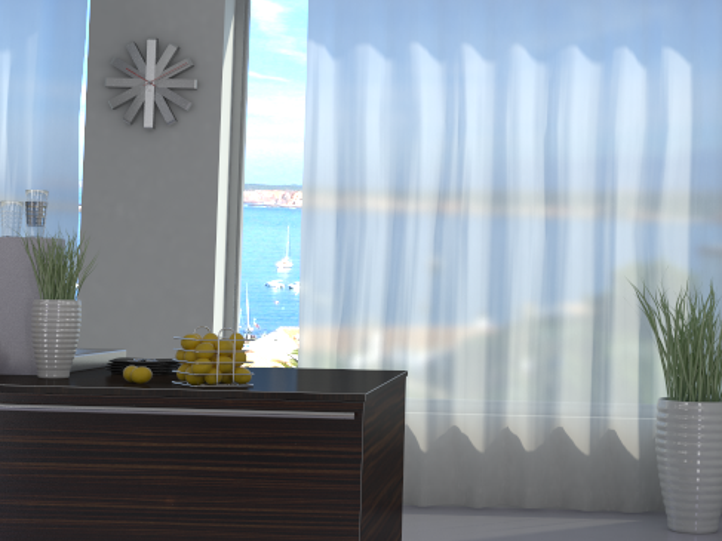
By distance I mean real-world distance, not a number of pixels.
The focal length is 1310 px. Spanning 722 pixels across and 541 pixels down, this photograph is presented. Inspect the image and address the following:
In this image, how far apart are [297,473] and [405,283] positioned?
11.5ft

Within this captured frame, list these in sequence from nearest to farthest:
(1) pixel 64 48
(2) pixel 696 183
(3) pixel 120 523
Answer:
(3) pixel 120 523
(2) pixel 696 183
(1) pixel 64 48

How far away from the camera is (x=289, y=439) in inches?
151

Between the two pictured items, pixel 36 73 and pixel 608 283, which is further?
pixel 36 73

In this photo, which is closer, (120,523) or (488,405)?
(120,523)

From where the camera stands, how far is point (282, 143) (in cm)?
755

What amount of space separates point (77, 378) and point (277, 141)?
3472 mm

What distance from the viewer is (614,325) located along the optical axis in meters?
7.11

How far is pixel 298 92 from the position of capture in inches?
297

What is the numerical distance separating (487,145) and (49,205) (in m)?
2.43

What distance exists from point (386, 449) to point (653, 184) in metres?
3.23

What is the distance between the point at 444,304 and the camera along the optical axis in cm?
720

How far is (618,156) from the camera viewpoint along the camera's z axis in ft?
23.4

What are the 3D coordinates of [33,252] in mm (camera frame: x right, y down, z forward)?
(-1060, -61, 4434)

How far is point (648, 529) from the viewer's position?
6.53m

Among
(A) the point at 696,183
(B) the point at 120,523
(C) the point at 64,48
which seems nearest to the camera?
(B) the point at 120,523

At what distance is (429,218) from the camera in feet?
23.6

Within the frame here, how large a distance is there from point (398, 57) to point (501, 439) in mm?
2178

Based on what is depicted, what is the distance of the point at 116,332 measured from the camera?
289 inches

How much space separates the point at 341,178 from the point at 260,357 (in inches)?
44.3

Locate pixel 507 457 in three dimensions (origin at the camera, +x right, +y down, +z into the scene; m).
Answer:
(0.80, 1.02, 7.17)

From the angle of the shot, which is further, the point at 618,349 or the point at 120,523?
the point at 618,349

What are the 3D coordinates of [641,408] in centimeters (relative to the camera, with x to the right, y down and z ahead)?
(151, 74, 700)
